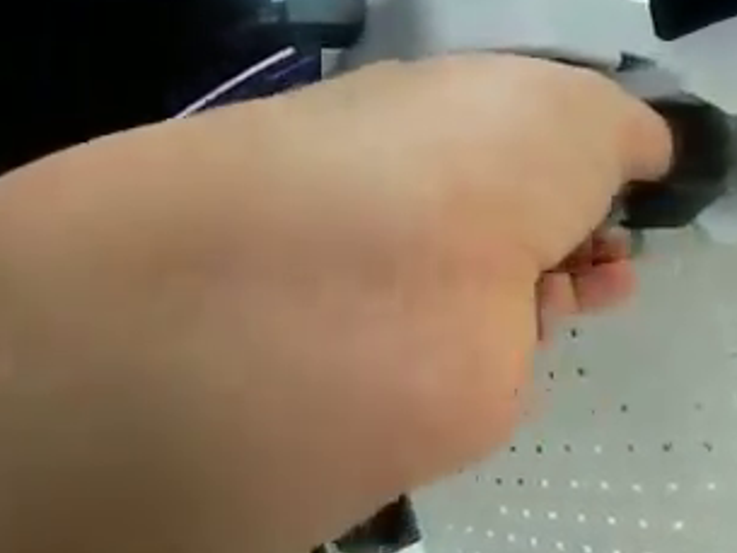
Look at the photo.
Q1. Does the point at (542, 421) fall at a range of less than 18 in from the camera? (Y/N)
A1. Y

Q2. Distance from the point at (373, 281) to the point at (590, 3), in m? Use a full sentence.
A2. A straight line from the point at (590, 3) to the point at (373, 281) would be 0.079 m long.

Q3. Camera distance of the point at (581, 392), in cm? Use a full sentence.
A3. In this image, the depth of the point at (581, 392) is roughly 29.4 cm.

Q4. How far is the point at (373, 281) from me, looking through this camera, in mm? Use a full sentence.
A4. From the lens, the point at (373, 281) is about 71 mm away.

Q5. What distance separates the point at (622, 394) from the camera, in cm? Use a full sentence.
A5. In camera coordinates, the point at (622, 394) has a depth of 26.8 cm.

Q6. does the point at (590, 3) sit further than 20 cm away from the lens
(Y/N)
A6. N

